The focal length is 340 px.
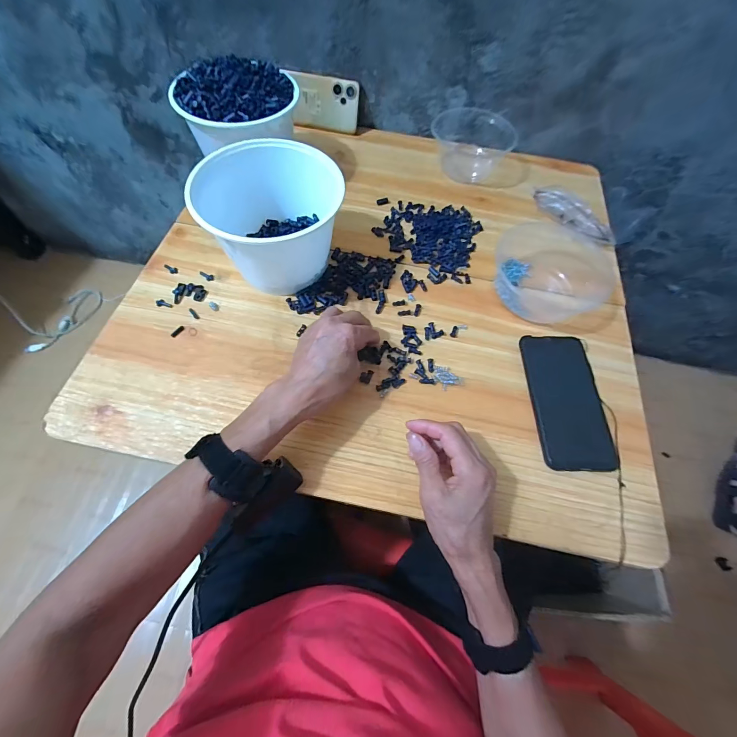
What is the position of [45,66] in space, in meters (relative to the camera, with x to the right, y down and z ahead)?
(-0.641, -0.599, 0.682)

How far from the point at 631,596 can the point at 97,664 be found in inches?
33.15

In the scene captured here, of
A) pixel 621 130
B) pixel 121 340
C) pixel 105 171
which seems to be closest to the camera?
pixel 121 340

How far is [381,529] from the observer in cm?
65.5

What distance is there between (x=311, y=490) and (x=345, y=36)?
680mm

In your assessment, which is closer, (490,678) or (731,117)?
(490,678)

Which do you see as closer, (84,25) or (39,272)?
(84,25)

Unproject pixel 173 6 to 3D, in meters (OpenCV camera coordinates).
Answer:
(-0.318, -0.590, 0.561)

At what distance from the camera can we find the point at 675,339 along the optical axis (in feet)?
3.225

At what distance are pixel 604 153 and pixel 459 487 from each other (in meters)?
0.681

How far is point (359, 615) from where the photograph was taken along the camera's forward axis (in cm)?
33.9

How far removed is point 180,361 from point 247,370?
8.0 centimetres

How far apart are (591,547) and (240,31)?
854mm

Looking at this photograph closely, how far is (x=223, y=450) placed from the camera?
277mm

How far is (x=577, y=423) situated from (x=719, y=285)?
0.780 metres

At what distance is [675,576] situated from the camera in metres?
0.794

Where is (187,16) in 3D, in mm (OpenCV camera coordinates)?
(-298, -580, 567)

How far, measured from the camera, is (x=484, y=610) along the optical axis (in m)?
0.279

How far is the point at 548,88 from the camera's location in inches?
22.00

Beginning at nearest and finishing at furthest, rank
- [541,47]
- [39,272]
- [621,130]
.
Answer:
[541,47] → [621,130] → [39,272]

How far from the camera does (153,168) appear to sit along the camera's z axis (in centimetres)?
83.1

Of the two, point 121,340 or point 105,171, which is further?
point 105,171

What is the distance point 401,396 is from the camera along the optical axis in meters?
0.394
